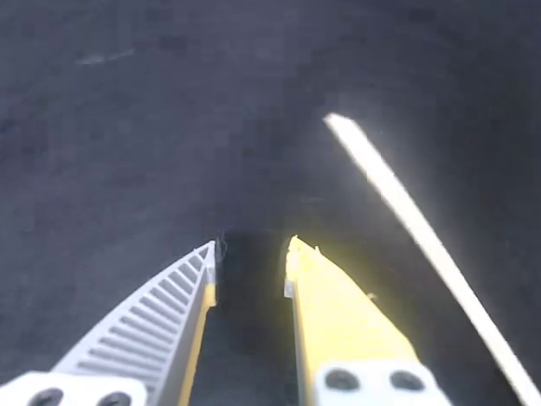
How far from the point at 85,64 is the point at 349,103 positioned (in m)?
0.08

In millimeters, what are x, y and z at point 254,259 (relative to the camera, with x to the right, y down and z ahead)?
(-5, 18, 128)

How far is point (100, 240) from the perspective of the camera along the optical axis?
4.88 inches

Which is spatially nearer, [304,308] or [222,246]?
[304,308]

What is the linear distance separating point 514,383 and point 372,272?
0.218 feet

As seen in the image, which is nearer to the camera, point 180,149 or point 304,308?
point 304,308

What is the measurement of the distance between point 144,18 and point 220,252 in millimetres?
75

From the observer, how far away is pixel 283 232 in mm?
127

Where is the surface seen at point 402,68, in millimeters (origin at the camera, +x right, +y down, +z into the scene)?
(41, -42, 123)

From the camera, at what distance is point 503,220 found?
0.13 metres

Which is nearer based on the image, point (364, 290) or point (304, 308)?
point (304, 308)

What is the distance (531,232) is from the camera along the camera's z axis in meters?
0.13

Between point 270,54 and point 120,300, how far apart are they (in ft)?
0.30

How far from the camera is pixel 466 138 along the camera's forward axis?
0.417ft

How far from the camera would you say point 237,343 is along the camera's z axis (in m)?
0.13

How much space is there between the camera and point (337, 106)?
0.12m

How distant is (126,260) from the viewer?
0.410ft

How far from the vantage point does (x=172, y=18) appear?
117 millimetres

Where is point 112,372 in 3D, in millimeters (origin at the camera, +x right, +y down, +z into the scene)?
(-30, 32, 75)

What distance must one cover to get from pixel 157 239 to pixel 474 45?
0.12 m

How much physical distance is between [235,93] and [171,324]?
0.07m
